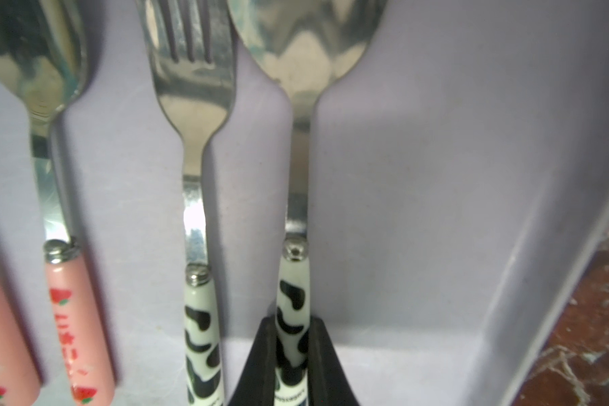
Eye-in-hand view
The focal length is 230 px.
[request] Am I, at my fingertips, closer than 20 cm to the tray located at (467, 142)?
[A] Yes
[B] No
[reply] A
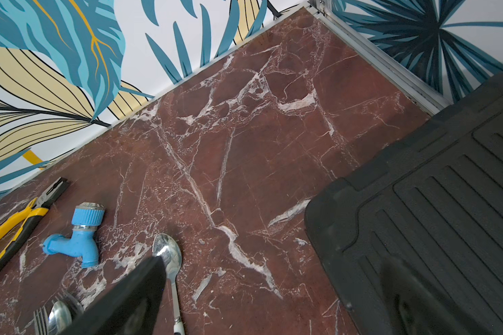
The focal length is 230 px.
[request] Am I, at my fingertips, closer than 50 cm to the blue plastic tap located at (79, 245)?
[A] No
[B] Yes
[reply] B
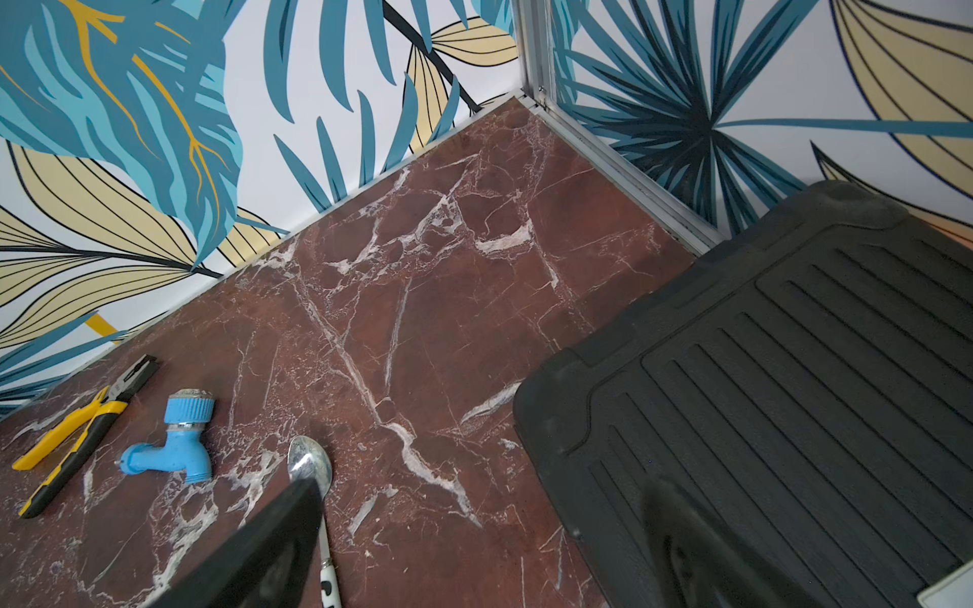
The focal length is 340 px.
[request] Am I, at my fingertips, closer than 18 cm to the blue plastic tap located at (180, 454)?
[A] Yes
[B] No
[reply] B
